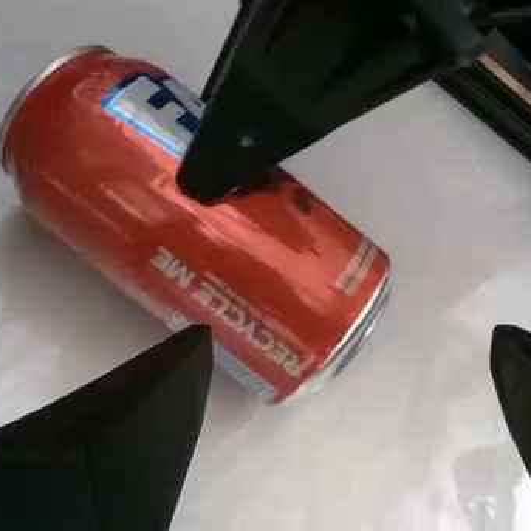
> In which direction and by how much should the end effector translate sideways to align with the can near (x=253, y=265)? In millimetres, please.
left: 24mm
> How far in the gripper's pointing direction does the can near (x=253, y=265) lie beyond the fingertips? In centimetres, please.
~3.0cm
